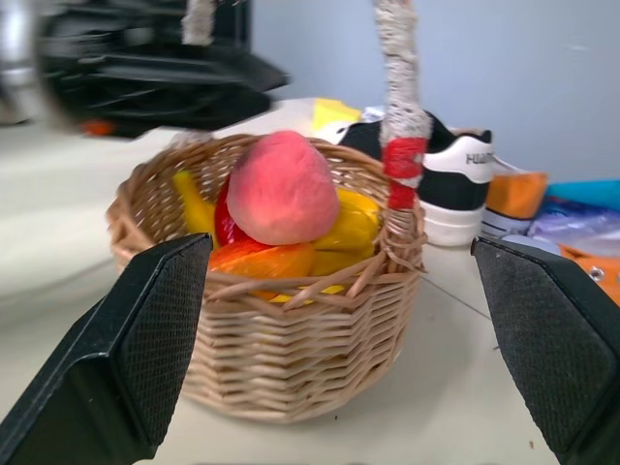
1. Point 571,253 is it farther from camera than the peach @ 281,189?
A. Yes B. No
A
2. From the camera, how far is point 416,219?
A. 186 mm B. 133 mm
A
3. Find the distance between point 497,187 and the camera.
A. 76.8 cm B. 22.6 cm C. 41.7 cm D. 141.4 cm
C
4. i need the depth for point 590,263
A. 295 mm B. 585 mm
A
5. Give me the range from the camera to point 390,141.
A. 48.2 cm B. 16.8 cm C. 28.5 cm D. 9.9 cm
B
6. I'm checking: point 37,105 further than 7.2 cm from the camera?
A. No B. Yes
B
